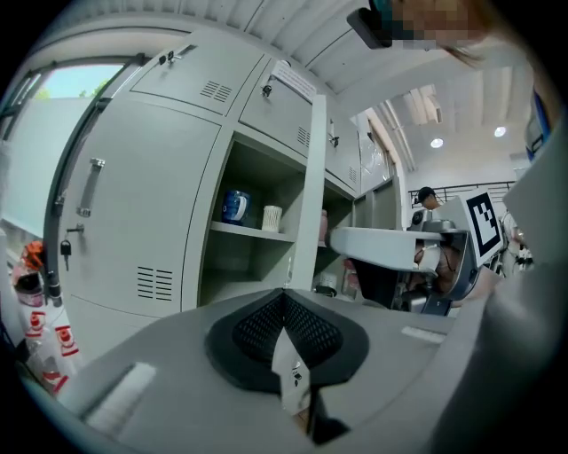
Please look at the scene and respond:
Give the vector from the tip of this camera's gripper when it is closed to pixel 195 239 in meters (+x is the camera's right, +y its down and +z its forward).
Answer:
(-0.172, -0.026, 0.112)

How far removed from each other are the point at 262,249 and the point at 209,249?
26.1cm

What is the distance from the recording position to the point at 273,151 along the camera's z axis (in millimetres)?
328

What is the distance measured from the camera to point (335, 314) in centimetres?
6.2

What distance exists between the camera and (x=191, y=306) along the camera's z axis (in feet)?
0.687

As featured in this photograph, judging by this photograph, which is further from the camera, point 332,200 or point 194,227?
point 332,200

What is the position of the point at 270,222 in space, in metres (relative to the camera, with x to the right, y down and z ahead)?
(-0.041, -0.009, 0.396)

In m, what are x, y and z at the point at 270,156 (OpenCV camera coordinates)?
(-0.038, -0.191, 0.346)

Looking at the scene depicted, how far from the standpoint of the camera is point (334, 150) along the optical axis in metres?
0.468

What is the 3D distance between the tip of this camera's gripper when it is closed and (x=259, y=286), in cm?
44.7

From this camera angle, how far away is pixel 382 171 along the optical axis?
923 mm

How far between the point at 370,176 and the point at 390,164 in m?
4.994

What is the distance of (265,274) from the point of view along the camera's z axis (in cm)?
55.3

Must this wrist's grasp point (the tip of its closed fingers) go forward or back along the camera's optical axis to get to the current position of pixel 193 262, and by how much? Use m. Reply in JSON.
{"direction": "forward", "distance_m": 0.108}

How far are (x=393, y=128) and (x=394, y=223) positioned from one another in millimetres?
5309

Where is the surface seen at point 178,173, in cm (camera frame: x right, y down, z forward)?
(-19.5, -9.7, 20.3)

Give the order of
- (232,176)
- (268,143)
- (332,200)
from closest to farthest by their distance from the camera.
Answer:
(268,143)
(232,176)
(332,200)

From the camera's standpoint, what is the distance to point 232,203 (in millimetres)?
335

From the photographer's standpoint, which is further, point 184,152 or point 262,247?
point 262,247

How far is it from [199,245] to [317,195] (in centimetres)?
22.3

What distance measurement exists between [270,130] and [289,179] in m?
0.208

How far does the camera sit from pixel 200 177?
0.226m

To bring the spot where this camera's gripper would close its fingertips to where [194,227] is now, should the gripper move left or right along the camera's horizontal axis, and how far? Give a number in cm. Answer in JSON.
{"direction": "left", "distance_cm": 17.3}

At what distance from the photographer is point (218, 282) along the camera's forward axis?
1.515 ft

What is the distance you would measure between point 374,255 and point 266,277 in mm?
508

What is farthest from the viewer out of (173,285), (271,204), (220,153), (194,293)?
(271,204)

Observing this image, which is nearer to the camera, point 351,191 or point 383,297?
point 383,297
